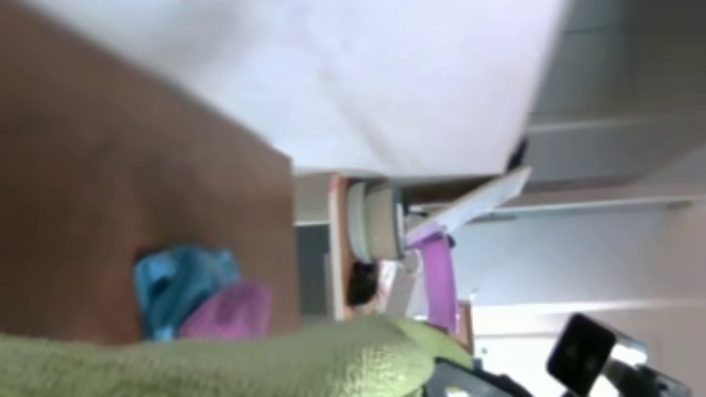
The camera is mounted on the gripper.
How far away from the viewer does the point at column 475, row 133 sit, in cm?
approx. 117.6 cm
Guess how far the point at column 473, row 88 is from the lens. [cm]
approx. 84.7 cm
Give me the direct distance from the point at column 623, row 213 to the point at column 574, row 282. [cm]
approx. 41.3 cm
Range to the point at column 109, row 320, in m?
approx. 0.438 m
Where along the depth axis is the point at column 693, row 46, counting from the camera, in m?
approx. 2.383 m
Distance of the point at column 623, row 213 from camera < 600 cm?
yes
